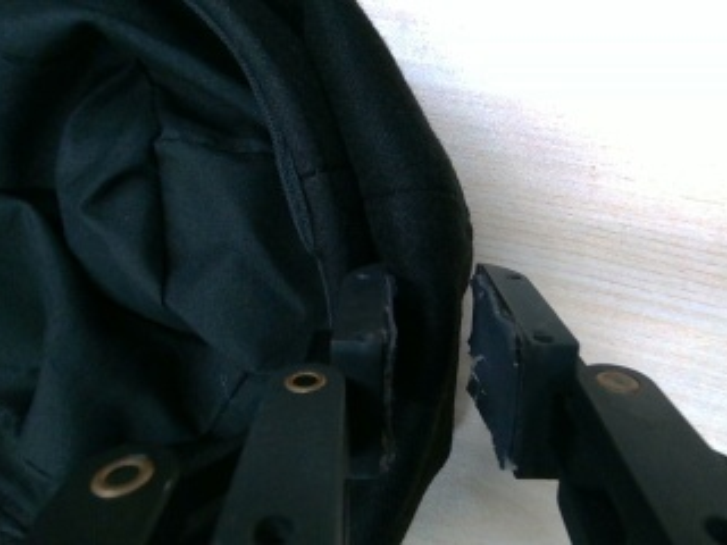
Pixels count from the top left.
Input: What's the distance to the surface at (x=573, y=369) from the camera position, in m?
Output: 0.073 metres.
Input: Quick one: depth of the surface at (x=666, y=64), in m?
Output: 0.136 metres.
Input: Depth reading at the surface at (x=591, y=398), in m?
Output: 0.066 metres.
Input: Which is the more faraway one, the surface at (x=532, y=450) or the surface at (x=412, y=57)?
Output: The surface at (x=412, y=57).
